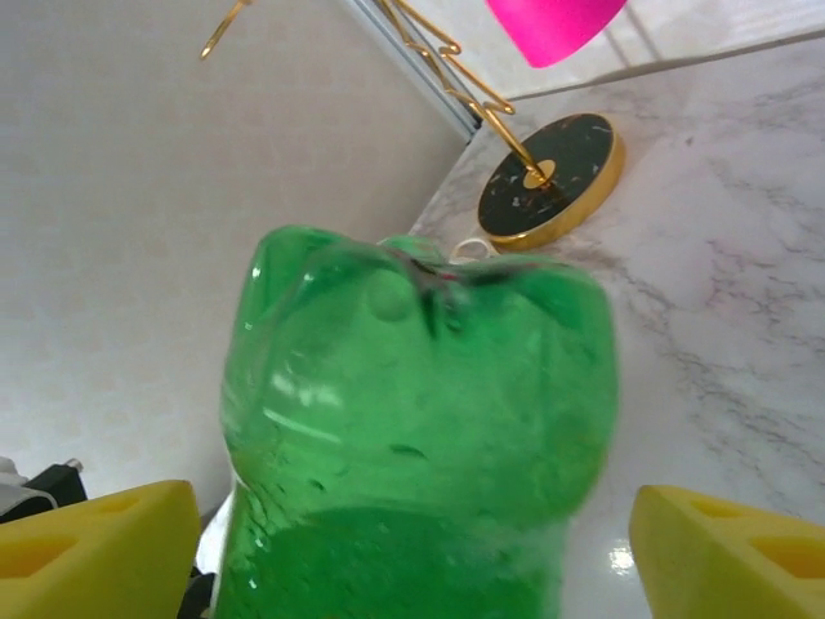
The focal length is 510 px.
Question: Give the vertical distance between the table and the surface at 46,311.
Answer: 0.279 m

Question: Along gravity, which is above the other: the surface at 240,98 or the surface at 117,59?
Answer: the surface at 117,59

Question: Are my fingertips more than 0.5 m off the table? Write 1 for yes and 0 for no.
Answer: 0

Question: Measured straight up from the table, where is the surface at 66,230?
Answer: 0.310 m

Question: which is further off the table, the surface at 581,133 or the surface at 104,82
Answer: the surface at 104,82

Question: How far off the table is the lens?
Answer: 0.291 m

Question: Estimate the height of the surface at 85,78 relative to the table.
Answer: 0.377 m

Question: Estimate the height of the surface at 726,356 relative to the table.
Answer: 0.000 m

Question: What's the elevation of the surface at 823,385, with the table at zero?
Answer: 0.000 m

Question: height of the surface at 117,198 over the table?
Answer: 0.290 m

